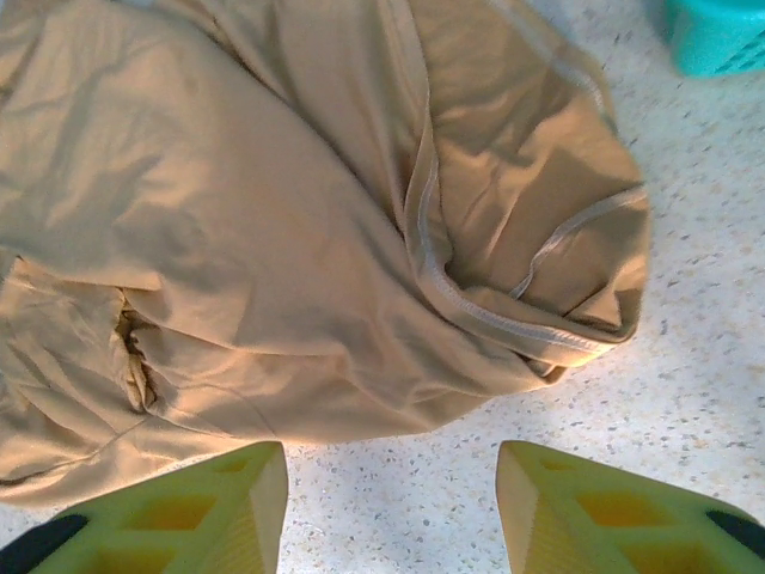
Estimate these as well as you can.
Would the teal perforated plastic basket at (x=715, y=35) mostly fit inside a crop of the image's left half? No
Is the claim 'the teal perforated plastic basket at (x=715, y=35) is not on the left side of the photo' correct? Yes
